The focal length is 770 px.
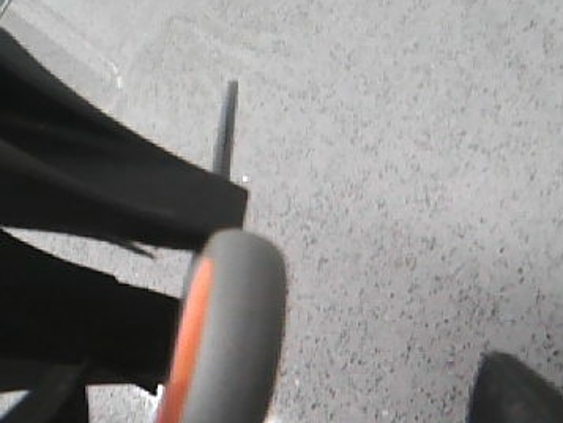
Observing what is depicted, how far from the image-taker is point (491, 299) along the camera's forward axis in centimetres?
38.3

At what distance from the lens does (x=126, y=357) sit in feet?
0.635

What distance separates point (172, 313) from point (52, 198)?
0.212 ft

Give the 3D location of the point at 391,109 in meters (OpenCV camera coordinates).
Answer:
(0.071, -0.066, 0.496)

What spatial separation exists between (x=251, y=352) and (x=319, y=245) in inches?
14.81

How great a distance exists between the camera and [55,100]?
0.538ft

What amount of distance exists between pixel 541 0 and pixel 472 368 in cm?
22.6

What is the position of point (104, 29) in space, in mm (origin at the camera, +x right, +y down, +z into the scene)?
(-202, -208, 883)

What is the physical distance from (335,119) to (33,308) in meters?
0.370

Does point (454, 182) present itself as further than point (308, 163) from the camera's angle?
No

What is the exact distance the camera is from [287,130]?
22.02 inches

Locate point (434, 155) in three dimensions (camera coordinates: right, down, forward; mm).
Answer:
(90, -33, 453)

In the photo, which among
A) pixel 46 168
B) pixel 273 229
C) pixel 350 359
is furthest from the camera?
pixel 273 229

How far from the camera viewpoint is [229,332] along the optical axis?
10.5 cm

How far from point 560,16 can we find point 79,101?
35.3 cm

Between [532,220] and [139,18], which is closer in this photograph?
[532,220]

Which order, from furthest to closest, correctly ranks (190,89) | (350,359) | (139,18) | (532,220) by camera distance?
1. (139,18)
2. (190,89)
3. (350,359)
4. (532,220)

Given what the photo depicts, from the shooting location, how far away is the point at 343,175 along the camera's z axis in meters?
0.495

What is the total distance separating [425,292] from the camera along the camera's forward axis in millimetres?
410

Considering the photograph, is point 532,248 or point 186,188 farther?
point 532,248

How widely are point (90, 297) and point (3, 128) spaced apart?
0.050 metres

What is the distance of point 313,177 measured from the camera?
0.514 meters

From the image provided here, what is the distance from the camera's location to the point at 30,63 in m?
0.166
